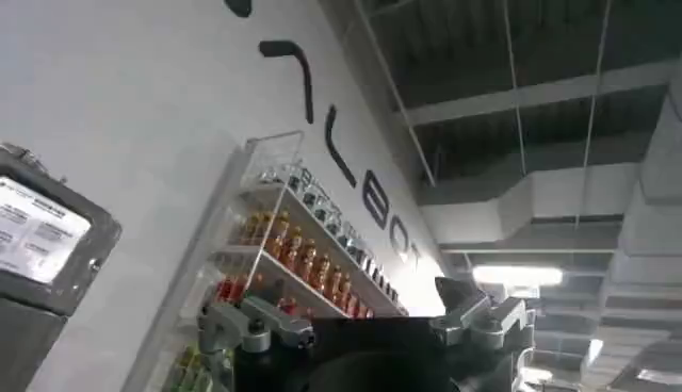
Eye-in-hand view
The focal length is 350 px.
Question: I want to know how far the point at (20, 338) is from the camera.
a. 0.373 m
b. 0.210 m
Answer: a

